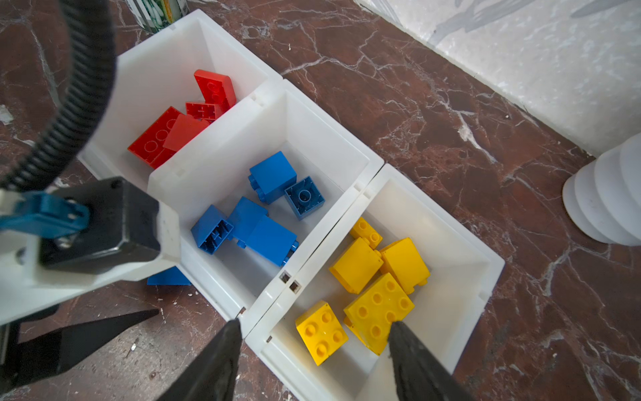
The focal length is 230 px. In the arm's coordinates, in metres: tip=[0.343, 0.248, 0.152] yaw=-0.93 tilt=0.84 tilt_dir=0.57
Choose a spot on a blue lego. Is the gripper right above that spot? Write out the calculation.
Blue lego: at (305, 199)
Going straight down, the gripper lands at: (298, 310)
Offset right in the image ≈ 0.007 m
Offset up in the image ≈ 0.106 m
Image right, in the arm's axes = (cos(yaw), sin(yaw)) = (cos(-0.93), sin(-0.93)) = (0.598, -0.802)
Image up, in the arm's axes = (-sin(yaw), cos(yaw)) = (0.802, 0.598)
Move = offset right × image right + offset up × image up = 0.007 × (0.598, -0.802) + 0.106 × (0.802, 0.598) = (0.089, 0.058) m
Goal = tip + move = (0.343, 0.248) + (0.089, 0.058) = (0.432, 0.306) m
Length of the move = √(0.089² + 0.058²) = 0.106 m
Lined up (within 0.02 m)? 0.106 ≥ 0.02, so no
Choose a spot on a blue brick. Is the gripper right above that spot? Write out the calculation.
Blue brick: at (212, 229)
Going straight down, the gripper lands at: (298, 310)
Offset right in the image ≈ -0.081 m
Offset up in the image ≈ 0.068 m
Image right, in the arm's axes = (cos(yaw), sin(yaw)) = (cos(-0.93), sin(-0.93)) = (0.598, -0.802)
Image up, in the arm's axes = (-sin(yaw), cos(yaw)) = (0.802, 0.598)
Move = offset right × image right + offset up × image up = -0.081 × (0.598, -0.802) + 0.068 × (0.802, 0.598) = (0.006, 0.106) m
Goal = tip + move = (0.343, 0.248) + (0.006, 0.106) = (0.349, 0.354) m
Length of the move = √(0.006² + 0.106²) = 0.106 m
Lined up (within 0.02 m)? 0.106 ≥ 0.02, so no
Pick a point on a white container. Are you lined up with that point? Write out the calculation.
White container: at (355, 375)
Going straight down, the gripper lands at: (298, 310)
Offset right in the image ≈ 0.054 m
Offset up in the image ≈ -0.053 m
Image right, in the arm's axes = (cos(yaw), sin(yaw)) = (cos(-0.93), sin(-0.93)) = (0.598, -0.802)
Image up, in the arm's axes = (-sin(yaw), cos(yaw)) = (0.802, 0.598)
Move = offset right × image right + offset up × image up = 0.054 × (0.598, -0.802) + (-0.053) × (0.802, 0.598) = (-0.010, -0.075) m
Goal = tip + move = (0.343, 0.248) + (-0.010, -0.075) = (0.333, 0.173) m
Length of the move = √((-0.010)² + (-0.075)²) = 0.076 m
Lined up (within 0.02 m)? 0.076 ≥ 0.02, so no
